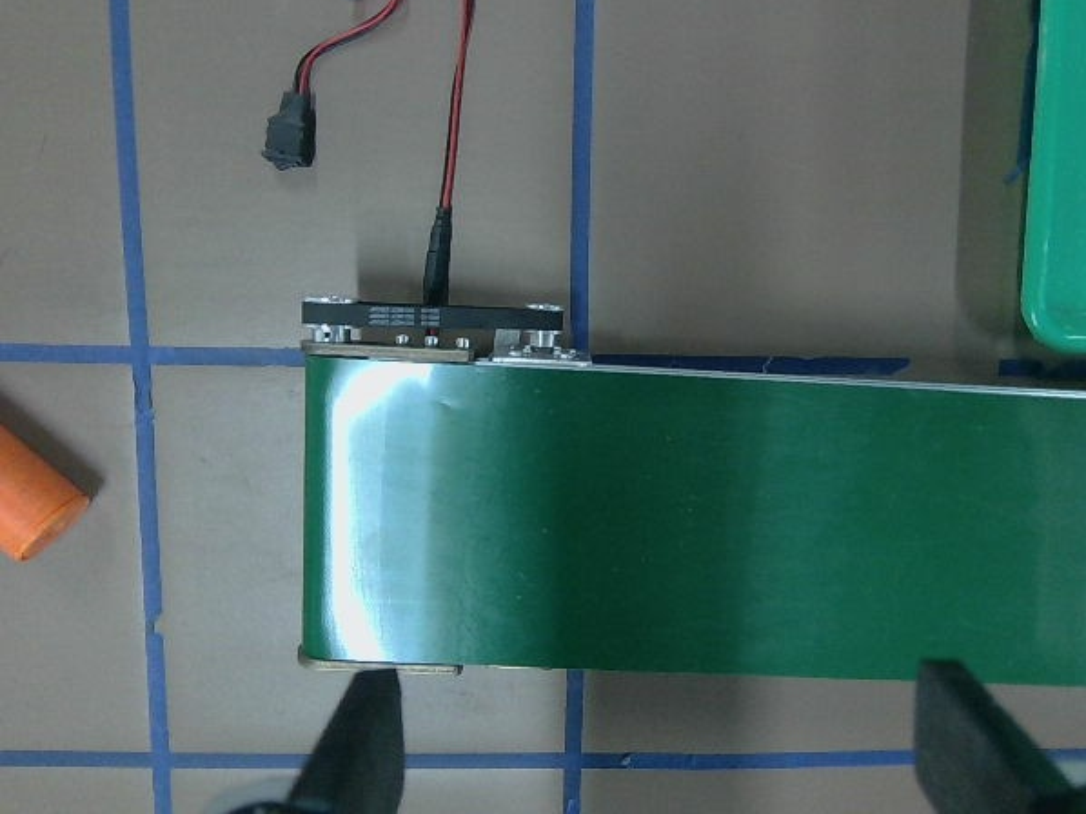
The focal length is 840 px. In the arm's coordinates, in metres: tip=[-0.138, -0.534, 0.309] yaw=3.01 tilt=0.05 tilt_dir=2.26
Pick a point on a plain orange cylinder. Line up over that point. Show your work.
Plain orange cylinder: at (42, 504)
Going straight down, the gripper lands at: (593, 429)
Gap right in the image: about -0.292 m
Gap up in the image: about -0.045 m
Image right, in the arm's axes = (cos(yaw), sin(yaw)) = (cos(3.01), sin(3.01)) = (-0.991, 0.131)
Image up, in the arm's axes = (-sin(yaw), cos(yaw)) = (-0.131, -0.991)
Move = gap right * image right + gap up * image up = -0.292 * (-0.991, 0.131) + (-0.045) * (-0.131, -0.991) = (0.295, 0.006) m
Goal = tip + move = (-0.138, -0.534) + (0.295, 0.006) = (0.157, -0.528) m
Distance to move = sqrt(0.295^2 + 0.006^2) = 0.295 m
Lined up to begin with (within 0.02 m)? 0.295 >= 0.02, so no
